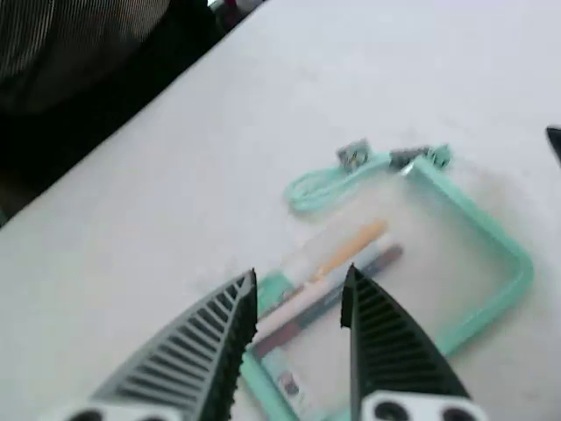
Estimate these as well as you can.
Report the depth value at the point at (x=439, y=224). 12 inches.
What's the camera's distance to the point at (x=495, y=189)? 12 inches.
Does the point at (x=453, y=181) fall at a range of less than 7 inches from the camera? No.
